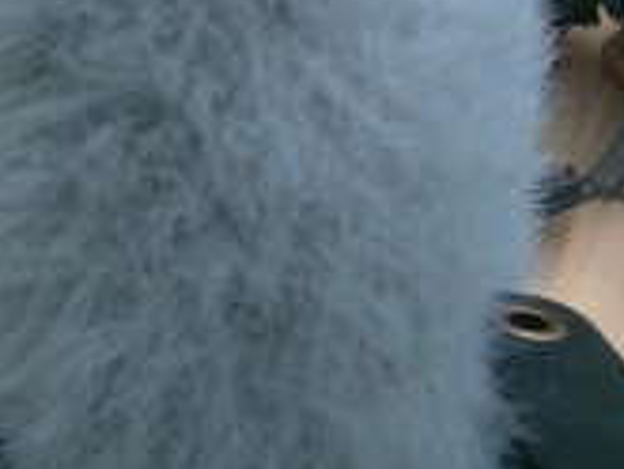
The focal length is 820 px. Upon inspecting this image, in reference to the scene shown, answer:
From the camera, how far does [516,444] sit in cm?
7.2

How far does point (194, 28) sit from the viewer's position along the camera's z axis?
0.055m

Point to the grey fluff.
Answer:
(183,138)

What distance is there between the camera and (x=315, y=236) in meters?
0.058

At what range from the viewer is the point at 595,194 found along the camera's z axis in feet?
1.094

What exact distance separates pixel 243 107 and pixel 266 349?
1.7cm

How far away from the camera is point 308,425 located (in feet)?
0.192

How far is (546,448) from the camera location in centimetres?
7.1

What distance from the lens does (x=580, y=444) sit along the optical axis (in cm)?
7.2

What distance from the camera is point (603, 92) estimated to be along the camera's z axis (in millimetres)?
416

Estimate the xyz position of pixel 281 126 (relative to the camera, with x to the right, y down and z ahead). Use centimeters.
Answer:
(-0.2, -0.7, 5.7)

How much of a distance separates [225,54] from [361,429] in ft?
0.091

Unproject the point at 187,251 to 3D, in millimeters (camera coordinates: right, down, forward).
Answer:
(-9, 1, 56)
